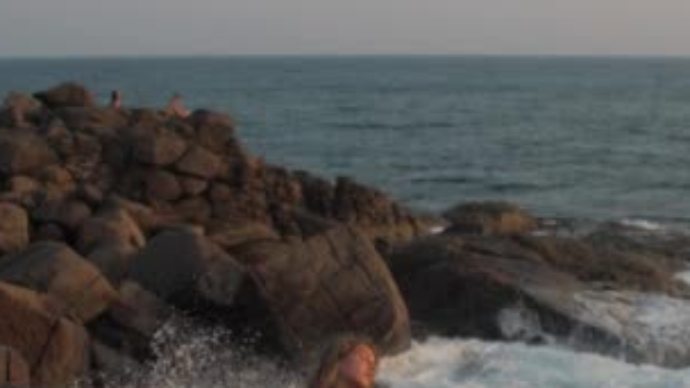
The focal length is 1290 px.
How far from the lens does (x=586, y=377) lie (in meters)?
17.2

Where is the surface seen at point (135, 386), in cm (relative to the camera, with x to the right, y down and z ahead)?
(-252, 233, 1565)

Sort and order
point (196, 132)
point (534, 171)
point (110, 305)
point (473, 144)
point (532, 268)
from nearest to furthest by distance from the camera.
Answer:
point (110, 305) → point (532, 268) → point (196, 132) → point (534, 171) → point (473, 144)

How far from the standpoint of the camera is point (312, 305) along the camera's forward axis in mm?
17222

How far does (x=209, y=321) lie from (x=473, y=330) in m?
4.30

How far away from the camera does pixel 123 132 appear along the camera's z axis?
89.3 feet

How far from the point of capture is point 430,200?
40.7 metres

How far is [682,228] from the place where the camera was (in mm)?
33463

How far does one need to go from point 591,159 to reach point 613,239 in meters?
26.0

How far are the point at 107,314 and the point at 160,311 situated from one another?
67cm

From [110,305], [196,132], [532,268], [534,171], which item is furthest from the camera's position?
[534,171]

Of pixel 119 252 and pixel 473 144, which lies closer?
pixel 119 252

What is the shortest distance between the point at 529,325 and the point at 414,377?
279 centimetres

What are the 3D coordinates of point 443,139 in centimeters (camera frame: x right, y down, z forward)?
(499, -275, 6504)

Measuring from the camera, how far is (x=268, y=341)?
1709cm

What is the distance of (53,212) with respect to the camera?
21.0 metres

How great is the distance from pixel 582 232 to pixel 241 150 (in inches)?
325

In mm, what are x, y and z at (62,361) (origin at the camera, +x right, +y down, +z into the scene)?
(-3147, 1881, 14600)

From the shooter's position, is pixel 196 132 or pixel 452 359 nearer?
pixel 452 359

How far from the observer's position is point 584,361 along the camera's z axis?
18.0 meters

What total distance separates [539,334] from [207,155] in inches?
363

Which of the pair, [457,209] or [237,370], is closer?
[237,370]

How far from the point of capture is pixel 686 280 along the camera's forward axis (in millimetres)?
24041
